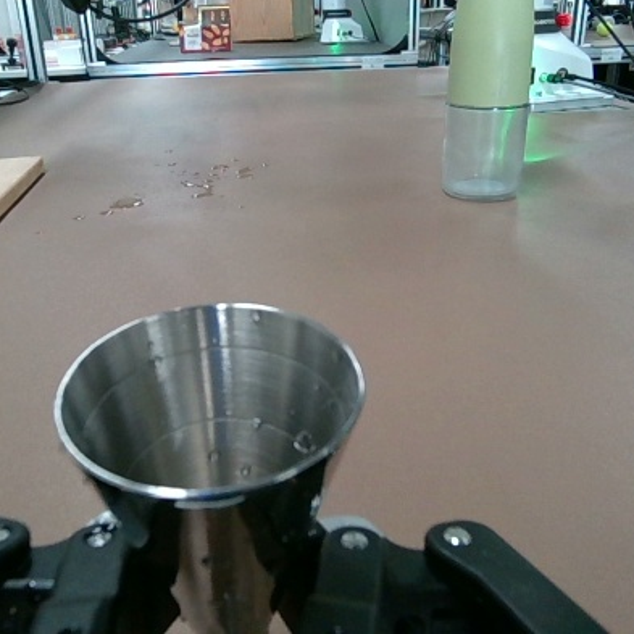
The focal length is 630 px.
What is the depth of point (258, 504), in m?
0.091
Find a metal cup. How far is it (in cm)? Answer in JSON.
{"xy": [204, 417], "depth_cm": 13.0}
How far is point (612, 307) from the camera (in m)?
0.372
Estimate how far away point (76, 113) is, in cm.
115.7
